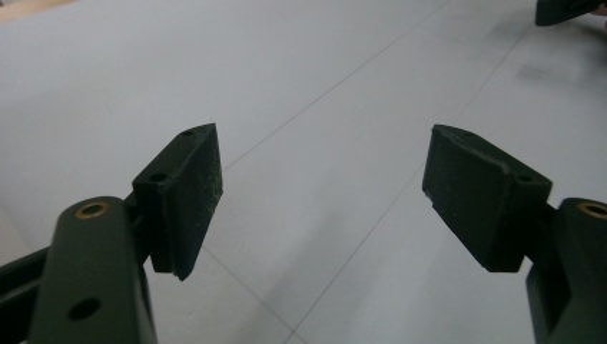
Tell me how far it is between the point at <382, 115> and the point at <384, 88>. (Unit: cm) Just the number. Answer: 3.5
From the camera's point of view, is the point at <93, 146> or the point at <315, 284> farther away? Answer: point at <93, 146>
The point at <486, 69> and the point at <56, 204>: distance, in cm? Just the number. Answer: 34.1
